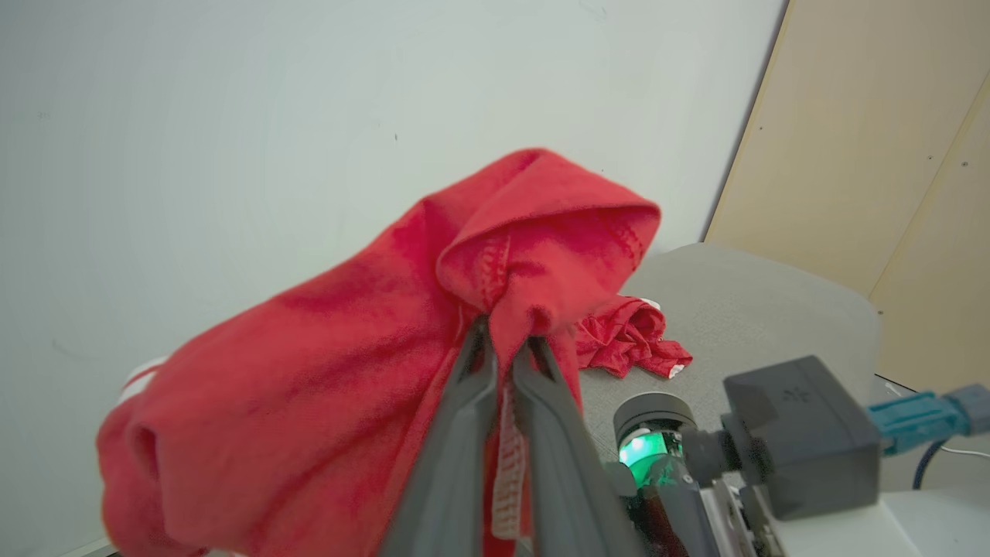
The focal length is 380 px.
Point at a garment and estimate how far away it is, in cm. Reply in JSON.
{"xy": [620, 333], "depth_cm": 51.6}
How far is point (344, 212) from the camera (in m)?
0.550
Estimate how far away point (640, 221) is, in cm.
10.9
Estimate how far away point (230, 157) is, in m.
0.431
